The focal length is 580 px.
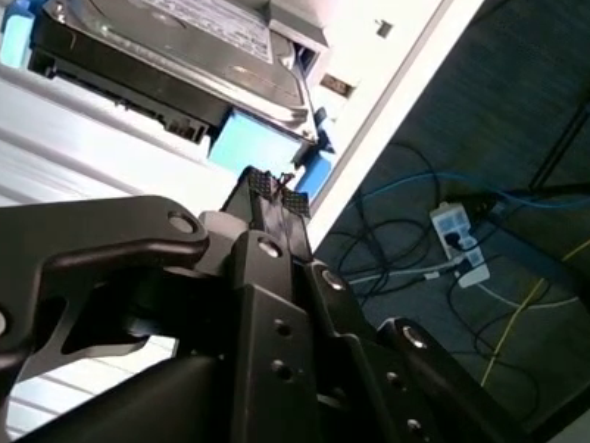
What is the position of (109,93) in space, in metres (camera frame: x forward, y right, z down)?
(0.189, -0.061, -0.042)

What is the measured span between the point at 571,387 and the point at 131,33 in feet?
5.86

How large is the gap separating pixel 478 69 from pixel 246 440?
4.042 ft

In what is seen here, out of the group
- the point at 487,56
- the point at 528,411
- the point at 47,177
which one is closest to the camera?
the point at 47,177

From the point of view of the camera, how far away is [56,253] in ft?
0.28

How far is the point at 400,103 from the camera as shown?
0.36 meters

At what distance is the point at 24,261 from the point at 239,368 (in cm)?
3.4

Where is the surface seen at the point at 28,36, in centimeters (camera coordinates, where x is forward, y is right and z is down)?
(17.1, -8.0, -5.6)

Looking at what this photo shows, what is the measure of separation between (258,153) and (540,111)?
3.877 feet

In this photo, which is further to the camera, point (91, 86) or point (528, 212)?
point (528, 212)

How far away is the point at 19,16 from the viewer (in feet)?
0.54

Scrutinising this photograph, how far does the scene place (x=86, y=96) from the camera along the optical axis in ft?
1.13

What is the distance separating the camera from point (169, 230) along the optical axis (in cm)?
10.8

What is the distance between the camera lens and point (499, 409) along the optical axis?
0.361 ft

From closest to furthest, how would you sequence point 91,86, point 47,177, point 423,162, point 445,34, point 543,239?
point 91,86 < point 445,34 < point 47,177 < point 423,162 < point 543,239

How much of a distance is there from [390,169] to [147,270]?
4.027 feet

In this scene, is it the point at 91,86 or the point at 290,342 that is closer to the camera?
the point at 290,342

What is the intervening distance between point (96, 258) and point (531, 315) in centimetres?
158.5

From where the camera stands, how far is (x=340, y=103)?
361 mm

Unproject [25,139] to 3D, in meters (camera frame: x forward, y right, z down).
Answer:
(0.354, -0.170, -0.052)

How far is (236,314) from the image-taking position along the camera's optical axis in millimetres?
95

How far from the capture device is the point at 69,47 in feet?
0.59

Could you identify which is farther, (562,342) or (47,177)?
(562,342)
